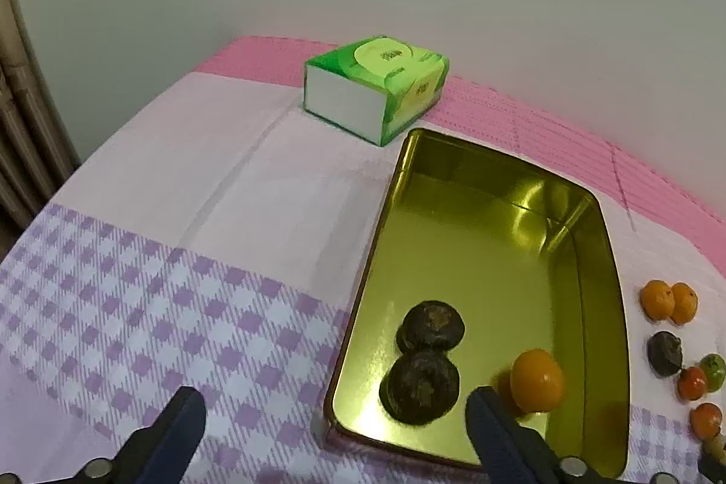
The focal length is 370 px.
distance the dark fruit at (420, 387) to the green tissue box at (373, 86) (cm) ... 24.7
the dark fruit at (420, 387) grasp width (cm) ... 4.4
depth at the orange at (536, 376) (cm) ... 19.3
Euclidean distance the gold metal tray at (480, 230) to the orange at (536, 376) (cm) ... 13.4
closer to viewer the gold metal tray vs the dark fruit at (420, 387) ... dark fruit
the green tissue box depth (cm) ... 28.4
